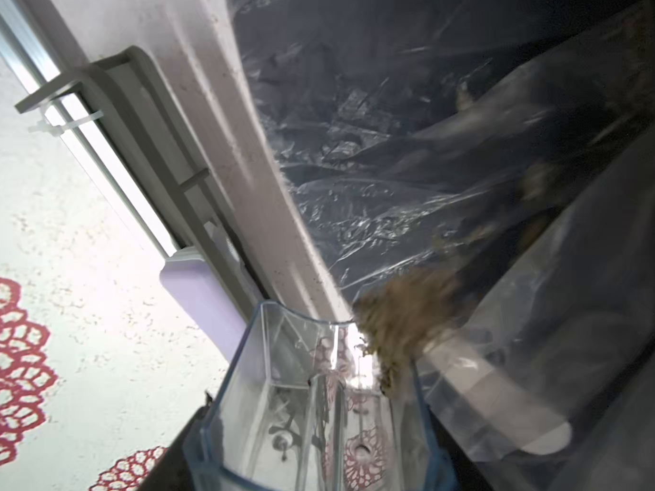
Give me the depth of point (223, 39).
Around 315 mm.
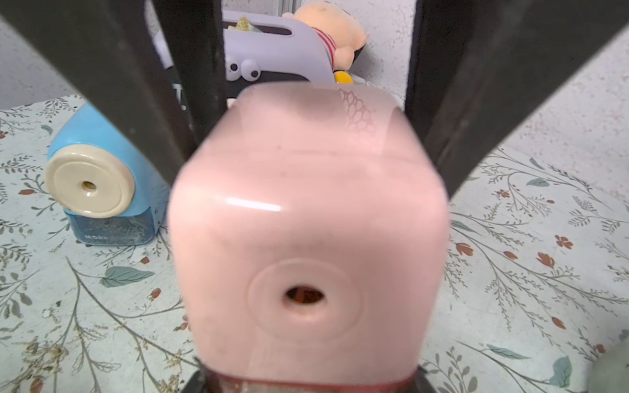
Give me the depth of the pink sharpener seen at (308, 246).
Around 55 mm.
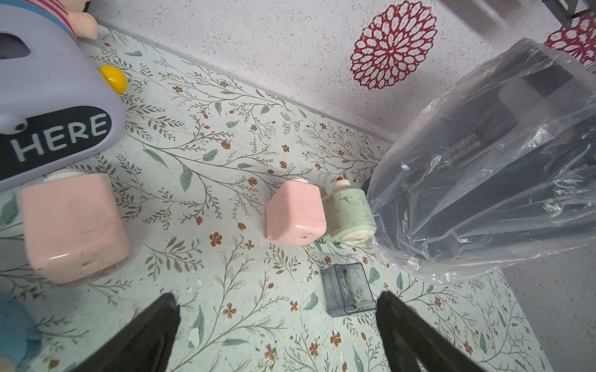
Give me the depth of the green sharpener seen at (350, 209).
Around 285 mm.
